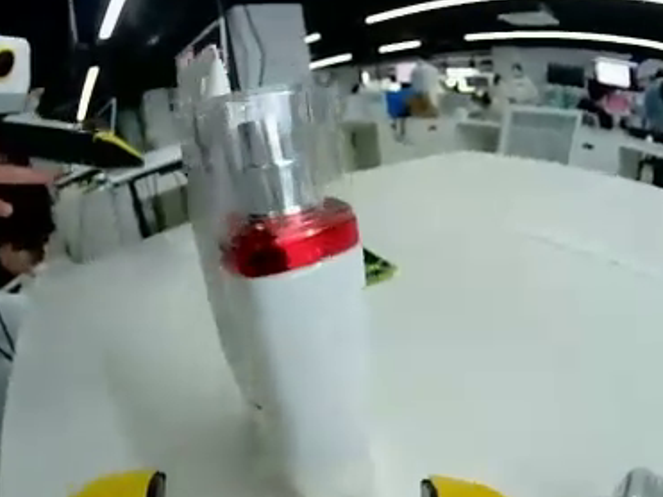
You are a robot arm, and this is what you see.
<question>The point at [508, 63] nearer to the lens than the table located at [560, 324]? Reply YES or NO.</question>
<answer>NO</answer>
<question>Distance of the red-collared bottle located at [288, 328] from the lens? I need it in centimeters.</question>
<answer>10.5</answer>
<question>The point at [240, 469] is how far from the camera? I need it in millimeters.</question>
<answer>165</answer>
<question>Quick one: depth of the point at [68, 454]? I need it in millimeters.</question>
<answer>170</answer>
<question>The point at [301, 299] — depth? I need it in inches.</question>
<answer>4.1</answer>
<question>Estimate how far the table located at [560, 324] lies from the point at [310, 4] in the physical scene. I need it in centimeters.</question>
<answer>571.7</answer>
